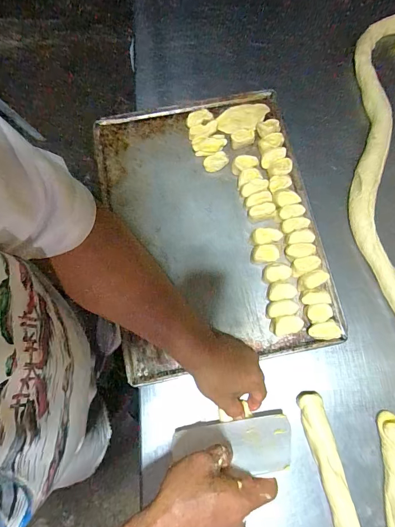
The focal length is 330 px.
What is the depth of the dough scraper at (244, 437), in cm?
40.7
